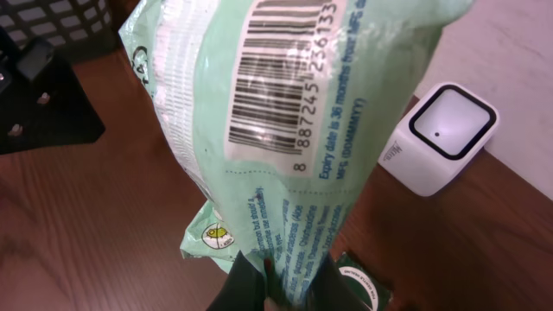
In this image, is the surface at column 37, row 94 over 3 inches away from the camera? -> yes
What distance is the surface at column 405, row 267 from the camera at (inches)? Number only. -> 12.7
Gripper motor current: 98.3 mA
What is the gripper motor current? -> The gripper motor current is 98.3 mA.
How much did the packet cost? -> The photo doesn't show what the packet cost, so I can't tell.
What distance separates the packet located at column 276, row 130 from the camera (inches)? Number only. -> 2.2
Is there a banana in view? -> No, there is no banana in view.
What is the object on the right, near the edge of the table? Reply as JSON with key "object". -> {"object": "white box-like object with a black-outlined square on its face"}
